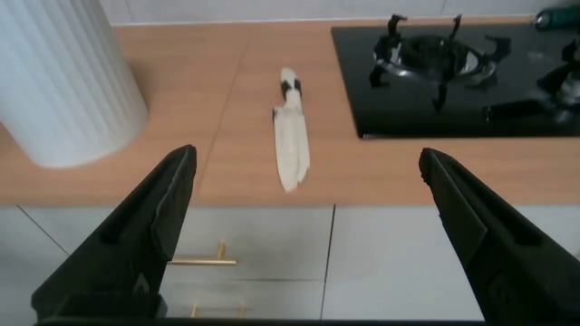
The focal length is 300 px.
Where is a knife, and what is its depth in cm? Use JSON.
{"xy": [293, 152], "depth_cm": 35.8}
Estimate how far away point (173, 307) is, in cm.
60.4
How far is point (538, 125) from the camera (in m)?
0.409
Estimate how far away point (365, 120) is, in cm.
42.0
